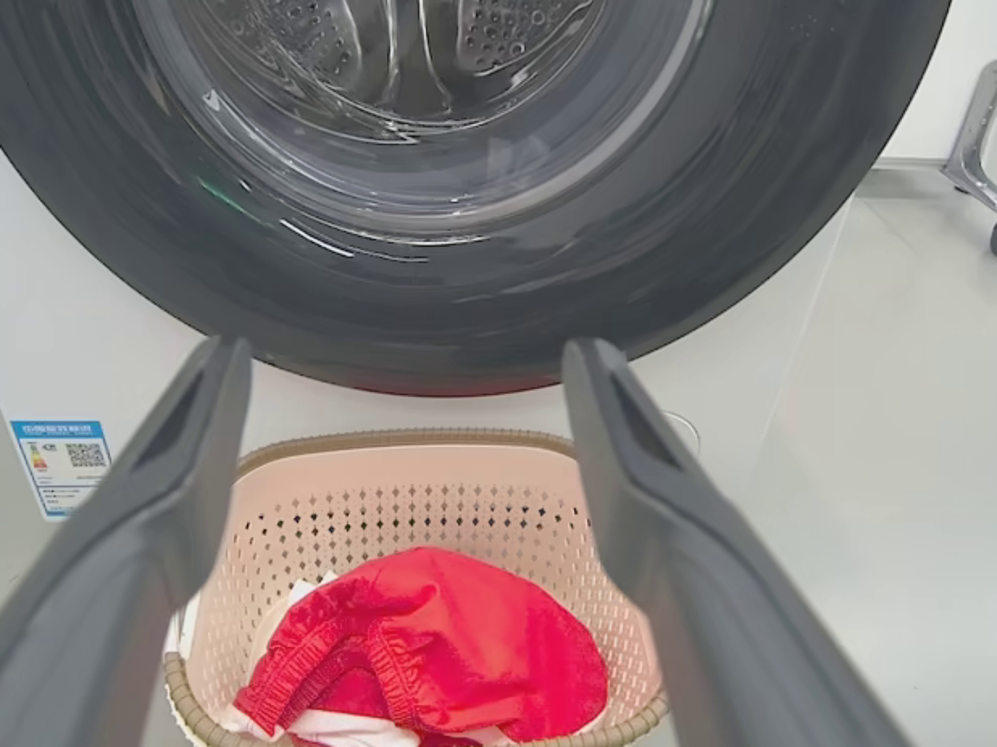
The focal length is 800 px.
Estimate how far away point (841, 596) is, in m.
0.60
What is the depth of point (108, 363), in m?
0.52
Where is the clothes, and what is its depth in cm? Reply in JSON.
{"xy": [439, 659], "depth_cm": 43.4}
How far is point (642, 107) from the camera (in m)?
0.43
